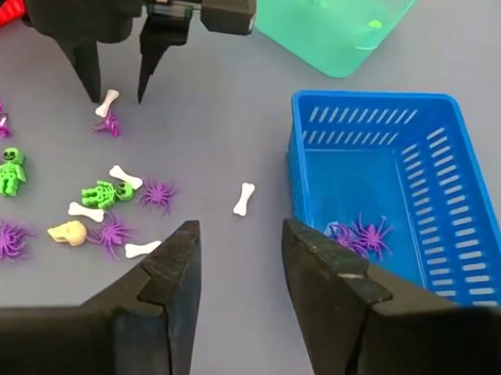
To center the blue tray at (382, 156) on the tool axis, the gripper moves 12.8 centimetres to the right and 2.1 centimetres down.
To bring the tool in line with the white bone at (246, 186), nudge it right.
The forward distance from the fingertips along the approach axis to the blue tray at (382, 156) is 16.7 centimetres.
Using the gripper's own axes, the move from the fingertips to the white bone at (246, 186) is 1.9 centimetres to the right, 3.7 centimetres down and 14.2 centimetres forward.
